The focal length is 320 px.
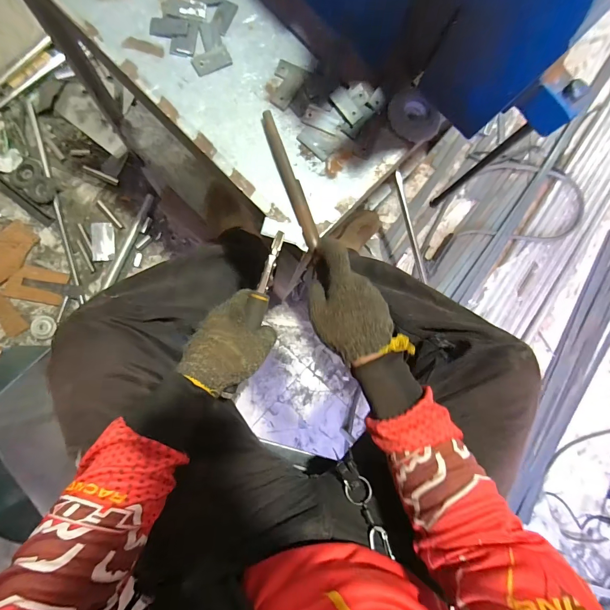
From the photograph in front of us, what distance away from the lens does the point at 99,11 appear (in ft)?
1.342

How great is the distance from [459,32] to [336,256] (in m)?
0.258

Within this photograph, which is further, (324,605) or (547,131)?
(547,131)

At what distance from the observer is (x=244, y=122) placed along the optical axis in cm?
42.0

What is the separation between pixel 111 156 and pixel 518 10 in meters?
0.941

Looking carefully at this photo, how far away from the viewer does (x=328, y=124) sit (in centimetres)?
43.0

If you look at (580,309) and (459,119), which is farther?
(580,309)

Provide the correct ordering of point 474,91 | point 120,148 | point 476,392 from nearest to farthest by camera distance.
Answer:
point 474,91
point 476,392
point 120,148

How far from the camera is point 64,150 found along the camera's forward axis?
87.4 cm

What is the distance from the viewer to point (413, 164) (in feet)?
2.882

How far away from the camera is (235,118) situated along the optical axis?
0.418 metres

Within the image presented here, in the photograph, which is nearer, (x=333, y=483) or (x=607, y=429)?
(x=333, y=483)

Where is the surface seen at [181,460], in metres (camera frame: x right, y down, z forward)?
(-0.117, 0.148, 0.304)

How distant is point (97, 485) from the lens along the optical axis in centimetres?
27.0

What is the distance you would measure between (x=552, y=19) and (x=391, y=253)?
711mm

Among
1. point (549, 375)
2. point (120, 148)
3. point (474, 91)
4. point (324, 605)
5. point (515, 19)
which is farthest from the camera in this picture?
point (549, 375)

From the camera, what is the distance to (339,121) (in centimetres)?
43.1

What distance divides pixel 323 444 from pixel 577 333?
87.2 cm

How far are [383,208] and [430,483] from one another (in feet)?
2.774

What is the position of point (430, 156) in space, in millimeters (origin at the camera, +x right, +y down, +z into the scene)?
(407, -479, 1036)

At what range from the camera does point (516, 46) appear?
0.304 meters

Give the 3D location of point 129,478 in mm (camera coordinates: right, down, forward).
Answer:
(-152, 150, 277)
